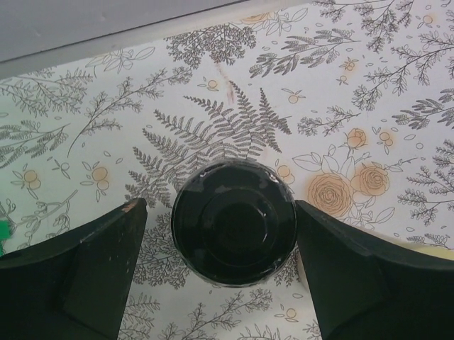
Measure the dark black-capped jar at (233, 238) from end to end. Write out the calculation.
Real size ≈ 5.4 cm
Edges: (233, 159), (233, 286)
Size in pixels = 286 - 159 = 127 px
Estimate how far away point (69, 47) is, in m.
0.260
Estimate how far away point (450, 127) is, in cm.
24.8
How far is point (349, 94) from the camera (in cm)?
25.1
